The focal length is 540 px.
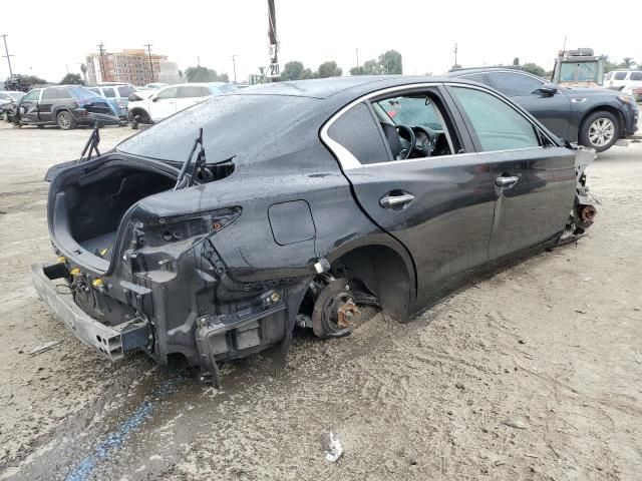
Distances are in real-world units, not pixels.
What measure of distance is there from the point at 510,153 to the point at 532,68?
53.2 metres

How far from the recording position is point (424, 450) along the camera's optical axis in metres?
2.43

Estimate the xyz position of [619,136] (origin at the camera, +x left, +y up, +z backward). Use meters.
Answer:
(-5.52, 1.92, -9.95)

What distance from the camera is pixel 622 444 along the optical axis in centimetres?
243

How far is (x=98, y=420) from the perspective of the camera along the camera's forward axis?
2670 millimetres

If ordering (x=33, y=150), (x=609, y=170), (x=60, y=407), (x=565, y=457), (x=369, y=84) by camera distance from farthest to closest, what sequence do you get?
(x=33, y=150) > (x=609, y=170) > (x=369, y=84) > (x=60, y=407) > (x=565, y=457)

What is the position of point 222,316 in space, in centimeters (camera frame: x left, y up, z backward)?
(46, -35, -251)

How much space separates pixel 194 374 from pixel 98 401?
1.66 feet

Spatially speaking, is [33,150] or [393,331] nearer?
[393,331]

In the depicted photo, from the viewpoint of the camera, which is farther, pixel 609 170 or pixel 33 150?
pixel 33 150

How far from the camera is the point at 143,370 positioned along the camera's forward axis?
312 centimetres

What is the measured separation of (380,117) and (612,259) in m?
2.76

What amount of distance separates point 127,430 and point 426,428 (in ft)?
4.71

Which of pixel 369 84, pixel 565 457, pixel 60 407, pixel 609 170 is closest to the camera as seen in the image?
pixel 565 457

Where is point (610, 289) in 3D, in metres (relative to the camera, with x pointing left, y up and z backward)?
(-2.25, -0.38, -4.18)

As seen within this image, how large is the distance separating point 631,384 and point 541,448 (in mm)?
848

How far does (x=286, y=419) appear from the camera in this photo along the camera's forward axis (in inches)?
105

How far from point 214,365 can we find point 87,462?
0.68 m

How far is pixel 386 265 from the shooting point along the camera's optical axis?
3301 mm

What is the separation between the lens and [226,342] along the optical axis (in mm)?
2588

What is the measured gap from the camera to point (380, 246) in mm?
3105

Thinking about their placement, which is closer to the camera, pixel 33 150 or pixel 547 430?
pixel 547 430

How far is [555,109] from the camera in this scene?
9.43 m
